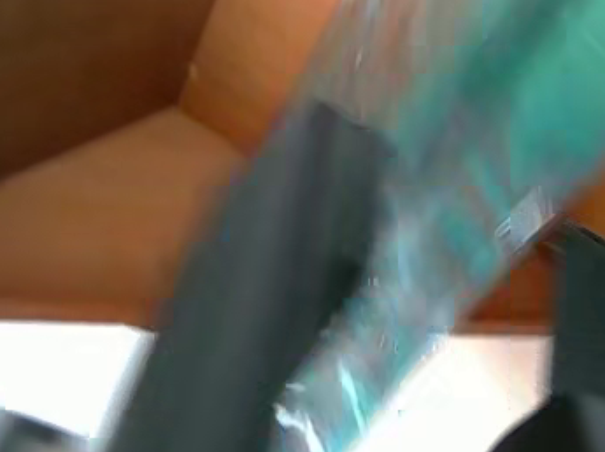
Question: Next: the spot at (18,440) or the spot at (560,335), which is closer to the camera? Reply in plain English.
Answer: Looks like the spot at (18,440).

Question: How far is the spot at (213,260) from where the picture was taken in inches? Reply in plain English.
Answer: Depth: 2.6 inches.

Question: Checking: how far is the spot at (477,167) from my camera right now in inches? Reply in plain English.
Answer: It's 3.1 inches away.

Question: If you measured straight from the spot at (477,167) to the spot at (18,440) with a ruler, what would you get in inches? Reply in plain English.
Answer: Roughly 2.2 inches in a straight line.

